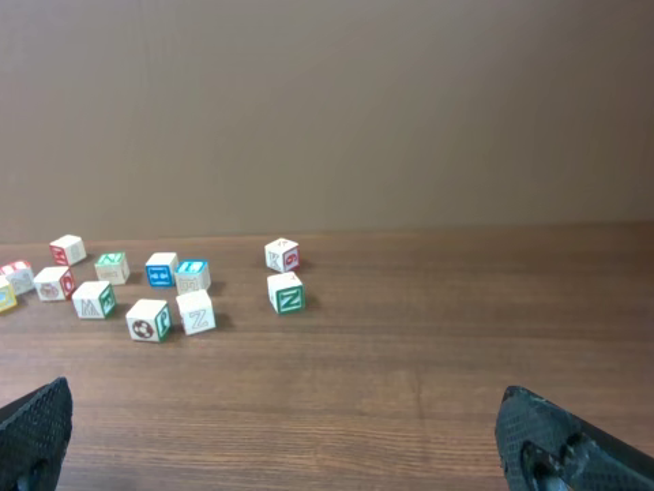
In this image, the depth of the surface at (451, 304) is roughly 46.1 cm.
In this image, the depth of the surface at (151, 177) is roughly 60.4 cm.
In this image, the depth of the surface at (581, 201) is roughly 62.4 cm.
In this image, the depth of the surface at (619, 336) is roughly 41.1 cm.
